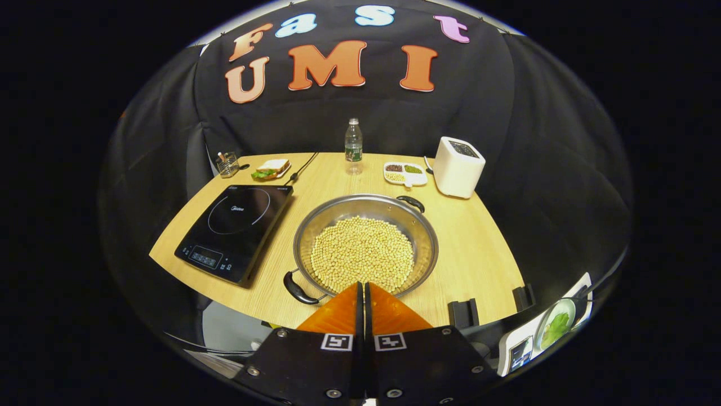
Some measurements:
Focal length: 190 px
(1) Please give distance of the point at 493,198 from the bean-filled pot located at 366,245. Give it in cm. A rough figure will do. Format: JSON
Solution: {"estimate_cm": 85}
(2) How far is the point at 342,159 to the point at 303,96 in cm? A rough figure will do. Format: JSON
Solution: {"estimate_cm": 40}
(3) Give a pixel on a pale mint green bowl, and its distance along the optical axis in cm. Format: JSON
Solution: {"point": null, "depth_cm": null}
